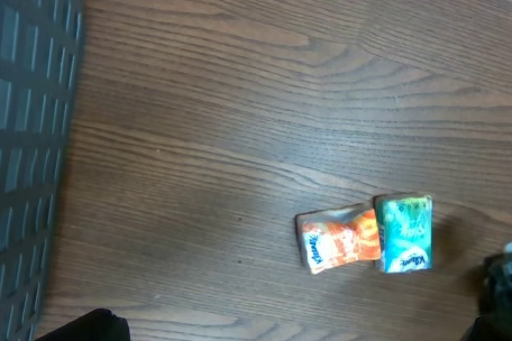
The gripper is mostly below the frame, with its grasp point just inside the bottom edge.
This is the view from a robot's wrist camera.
<question>Work out where to send the fingers, relative to themselves, to reach the grey basket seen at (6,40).
(a) right 14.7 cm / up 6.5 cm / forward 13.2 cm
(b) left 14.7 cm / up 6.5 cm / forward 13.2 cm
(c) left 14.7 cm / down 6.5 cm / forward 13.2 cm
(d) right 14.7 cm / down 6.5 cm / forward 13.2 cm</question>
<answer>b</answer>
<question>In which direction and by how much should the end effector translate sideways to align with the small orange packet?
(a) left 4.2 cm
(b) right 4.2 cm</question>
<answer>b</answer>
<question>From the fingertips, how far forward (along the gripper axis) is the small orange packet?
(a) 22.4 cm
(b) 13.0 cm</question>
<answer>a</answer>
